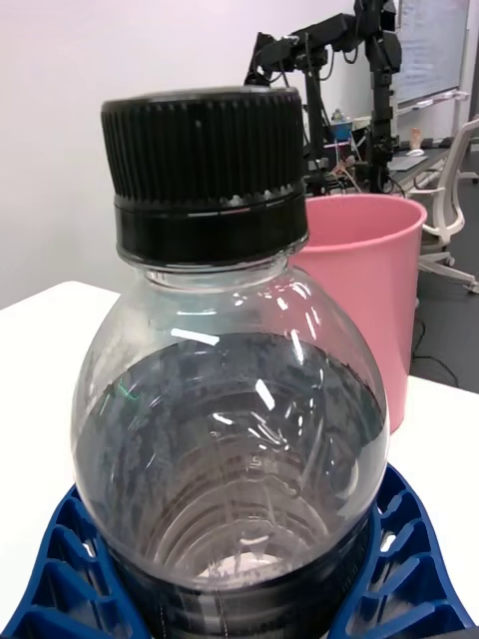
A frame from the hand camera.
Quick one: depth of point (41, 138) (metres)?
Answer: Its depth is about 1.354 metres.
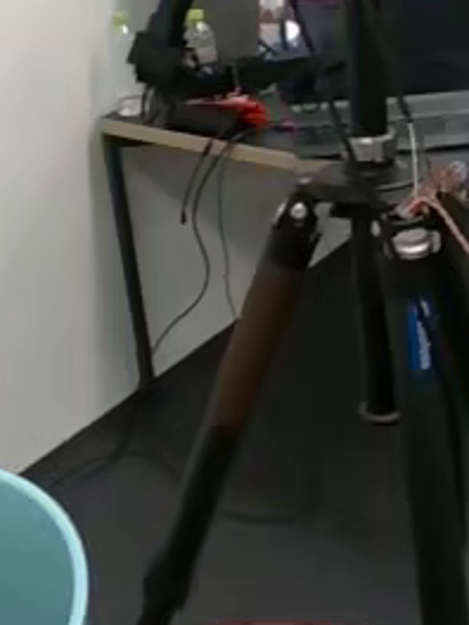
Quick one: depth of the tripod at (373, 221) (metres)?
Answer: Its depth is about 0.736 metres.
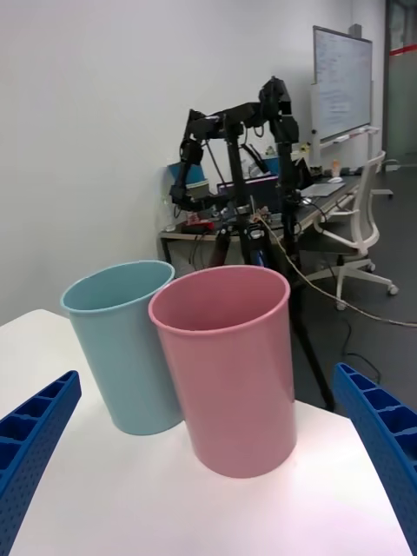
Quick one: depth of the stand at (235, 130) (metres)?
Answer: Its depth is about 0.867 metres.
